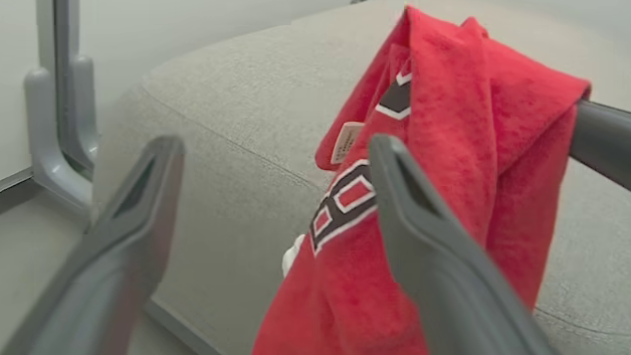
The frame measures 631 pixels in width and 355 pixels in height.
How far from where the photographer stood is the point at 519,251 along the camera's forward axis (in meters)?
0.20

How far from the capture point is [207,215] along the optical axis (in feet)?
1.49

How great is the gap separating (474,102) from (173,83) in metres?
0.39

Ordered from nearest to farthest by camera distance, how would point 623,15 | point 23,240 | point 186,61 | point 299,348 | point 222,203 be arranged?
point 299,348 < point 222,203 < point 186,61 < point 23,240 < point 623,15

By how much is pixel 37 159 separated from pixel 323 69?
0.49 meters

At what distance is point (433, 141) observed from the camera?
0.18m

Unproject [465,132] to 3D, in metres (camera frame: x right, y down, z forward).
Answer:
(0.054, -0.017, 0.179)

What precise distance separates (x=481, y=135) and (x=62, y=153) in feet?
2.58

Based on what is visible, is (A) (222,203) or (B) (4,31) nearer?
(A) (222,203)

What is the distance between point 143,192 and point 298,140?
0.36m

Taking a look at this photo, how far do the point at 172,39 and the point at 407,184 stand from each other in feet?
2.92

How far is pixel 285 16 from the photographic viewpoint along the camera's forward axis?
1.21m

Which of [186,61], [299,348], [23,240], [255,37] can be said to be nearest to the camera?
[299,348]

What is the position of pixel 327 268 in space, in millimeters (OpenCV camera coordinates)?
(5, 39, 223)

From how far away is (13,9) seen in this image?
592mm

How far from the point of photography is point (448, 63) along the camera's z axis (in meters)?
0.18

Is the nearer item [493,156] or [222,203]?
[493,156]

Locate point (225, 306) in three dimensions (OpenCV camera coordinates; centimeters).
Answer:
(-8.7, 12.1, 48.2)

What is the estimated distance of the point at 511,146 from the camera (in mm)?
180

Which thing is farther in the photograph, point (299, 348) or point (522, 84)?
point (299, 348)

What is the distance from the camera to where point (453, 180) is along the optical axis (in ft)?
0.58

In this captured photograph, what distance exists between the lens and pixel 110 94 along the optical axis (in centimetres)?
81.9
